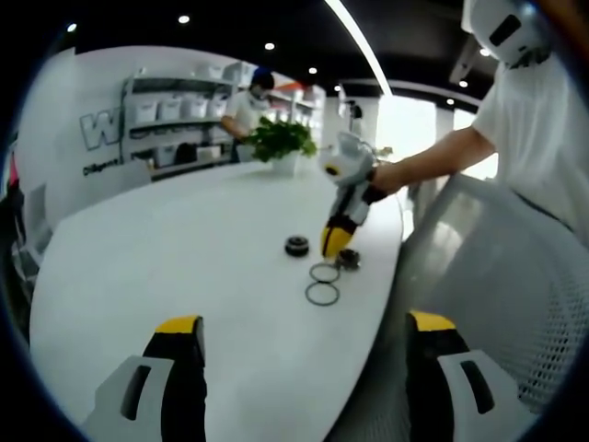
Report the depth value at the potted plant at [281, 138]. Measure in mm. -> approx. 857 millimetres
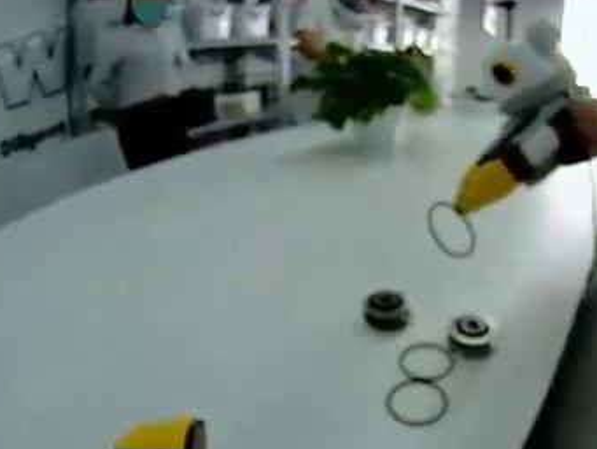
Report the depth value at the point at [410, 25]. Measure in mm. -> approx. 3621 millimetres
